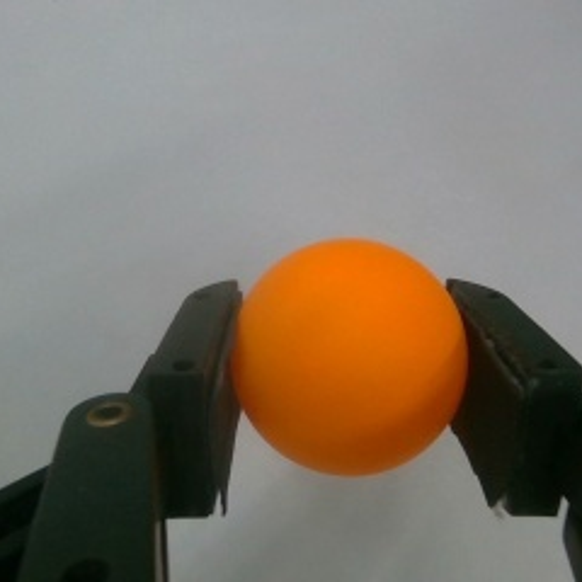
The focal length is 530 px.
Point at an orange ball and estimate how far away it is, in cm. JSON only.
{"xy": [350, 345], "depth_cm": 7.0}
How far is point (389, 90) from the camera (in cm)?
31.2
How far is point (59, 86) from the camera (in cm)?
25.7
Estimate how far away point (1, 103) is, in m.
0.244
